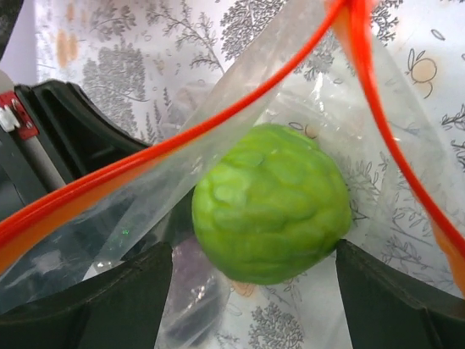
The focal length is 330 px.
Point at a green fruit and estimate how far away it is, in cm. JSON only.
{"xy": [272, 211], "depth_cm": 13.5}
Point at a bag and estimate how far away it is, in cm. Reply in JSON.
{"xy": [141, 194], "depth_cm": 17.4}
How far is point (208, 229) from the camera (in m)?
0.146
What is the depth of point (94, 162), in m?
0.164
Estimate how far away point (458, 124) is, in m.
0.134
